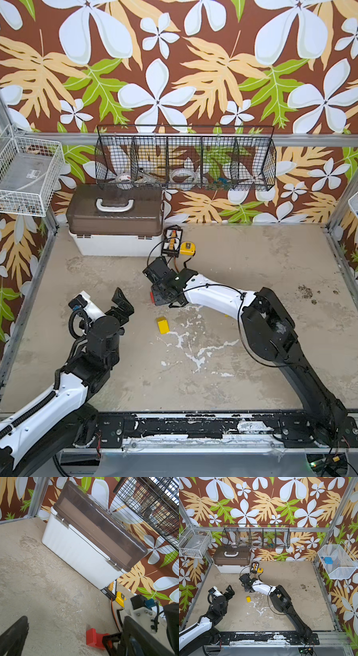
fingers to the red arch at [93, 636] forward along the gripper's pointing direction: 87 mm.
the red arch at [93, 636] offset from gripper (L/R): Right 45 mm.
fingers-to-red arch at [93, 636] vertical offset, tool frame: Down 173 mm.
